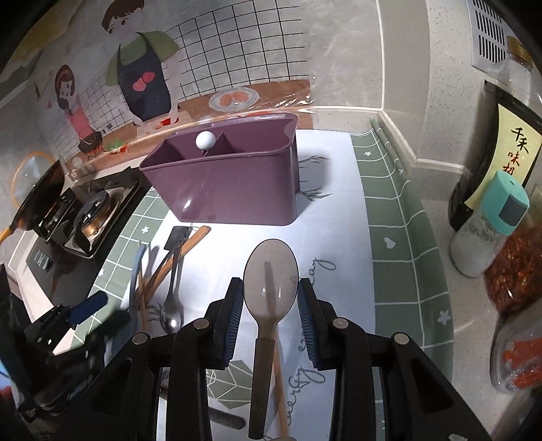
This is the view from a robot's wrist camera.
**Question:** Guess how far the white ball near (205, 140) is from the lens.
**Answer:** 7.9 in

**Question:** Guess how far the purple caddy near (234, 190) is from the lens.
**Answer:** 8.6 in

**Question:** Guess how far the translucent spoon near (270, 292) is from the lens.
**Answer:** 4.7 in

